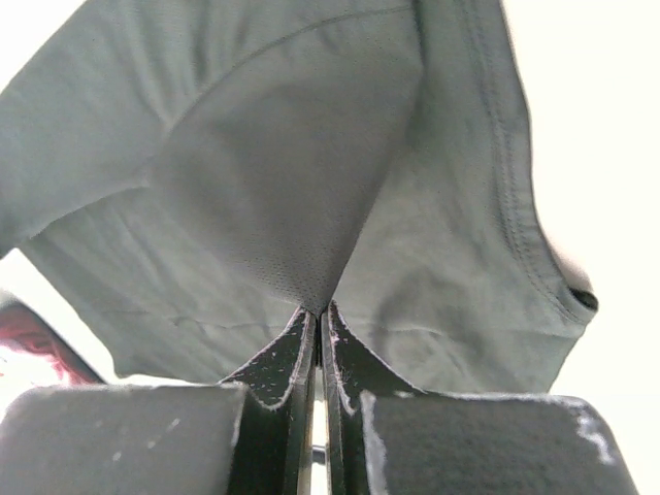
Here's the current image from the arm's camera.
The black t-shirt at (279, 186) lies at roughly 7 inches from the camera.
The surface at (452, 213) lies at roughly 8 inches from the camera.
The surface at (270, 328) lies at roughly 14 inches from the camera.
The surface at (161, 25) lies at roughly 8 inches from the camera.
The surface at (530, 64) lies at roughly 6 inches from the camera.
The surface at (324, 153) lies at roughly 7 inches from the camera.
